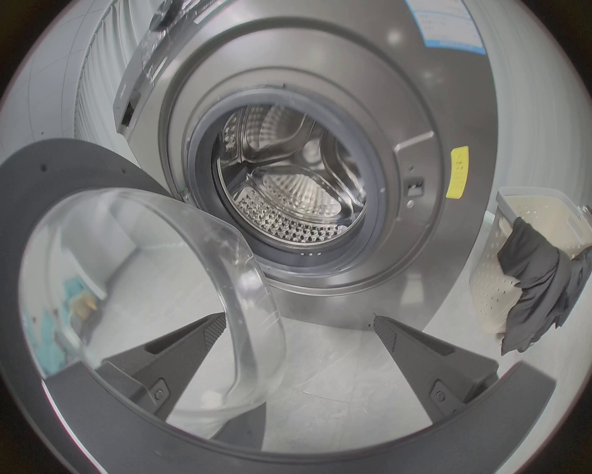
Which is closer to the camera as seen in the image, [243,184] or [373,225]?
[373,225]

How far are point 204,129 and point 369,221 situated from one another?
251mm

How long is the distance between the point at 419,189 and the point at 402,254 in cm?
10.1

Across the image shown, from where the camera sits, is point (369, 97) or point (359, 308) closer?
point (369, 97)

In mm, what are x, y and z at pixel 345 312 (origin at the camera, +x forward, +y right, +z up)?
(373, 125, -192)

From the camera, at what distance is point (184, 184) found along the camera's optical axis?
0.877 feet

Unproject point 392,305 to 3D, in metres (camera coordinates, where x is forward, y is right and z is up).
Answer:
(0.292, 0.202, -0.145)

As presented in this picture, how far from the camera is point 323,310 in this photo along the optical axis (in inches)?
15.92

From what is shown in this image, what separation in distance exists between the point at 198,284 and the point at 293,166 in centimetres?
97.2

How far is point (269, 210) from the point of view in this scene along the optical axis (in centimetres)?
54.6

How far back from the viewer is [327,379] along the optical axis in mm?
367

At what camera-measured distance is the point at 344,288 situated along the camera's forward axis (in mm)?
307

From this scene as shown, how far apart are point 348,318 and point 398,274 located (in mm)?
230

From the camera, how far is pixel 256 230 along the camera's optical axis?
1.269 feet

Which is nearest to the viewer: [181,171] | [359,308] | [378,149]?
[378,149]

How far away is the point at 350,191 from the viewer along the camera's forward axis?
471 mm

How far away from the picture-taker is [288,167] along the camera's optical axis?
47.9 centimetres

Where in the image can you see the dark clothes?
(533, 277)
